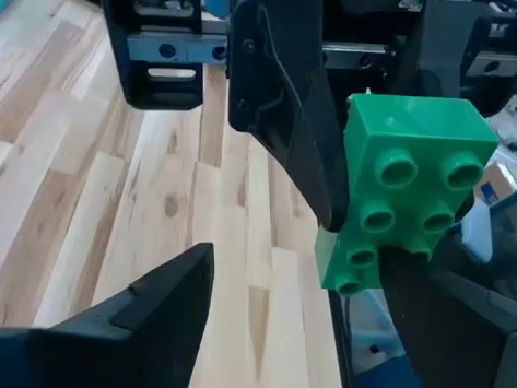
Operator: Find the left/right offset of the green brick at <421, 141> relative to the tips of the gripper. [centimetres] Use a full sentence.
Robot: Centering the tool tip on the green brick at <421, 141> calls for a sideways translation of 2.6 cm to the right.
